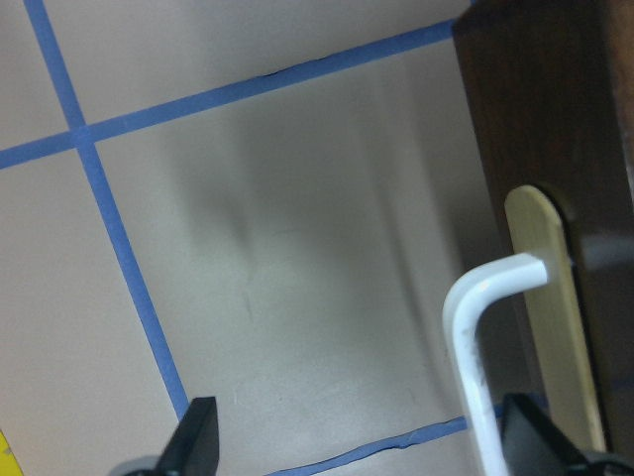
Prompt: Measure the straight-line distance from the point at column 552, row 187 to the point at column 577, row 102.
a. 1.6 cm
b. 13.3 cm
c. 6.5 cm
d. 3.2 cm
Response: d

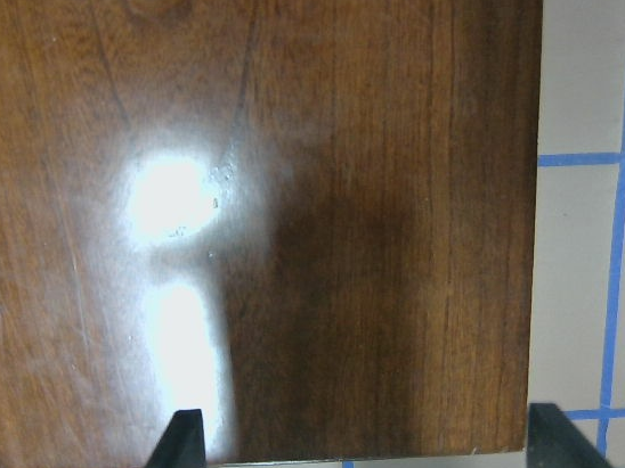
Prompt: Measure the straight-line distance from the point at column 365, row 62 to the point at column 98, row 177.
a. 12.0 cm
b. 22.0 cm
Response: a

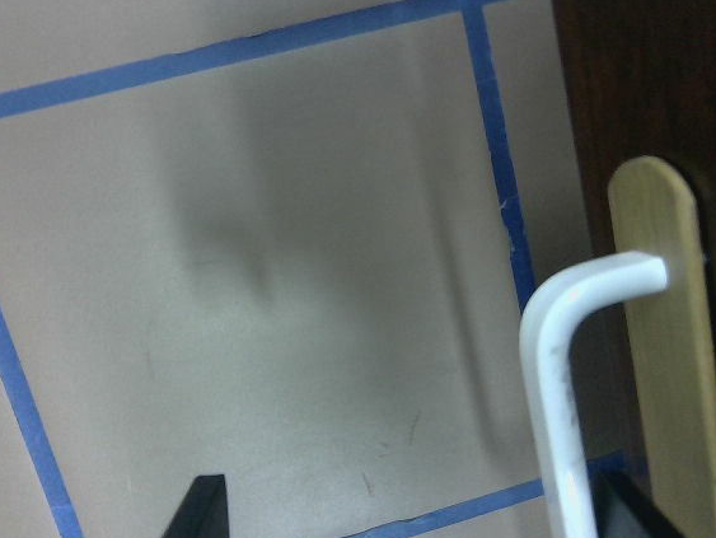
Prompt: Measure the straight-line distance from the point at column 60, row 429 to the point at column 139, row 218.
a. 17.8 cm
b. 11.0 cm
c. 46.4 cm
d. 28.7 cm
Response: b

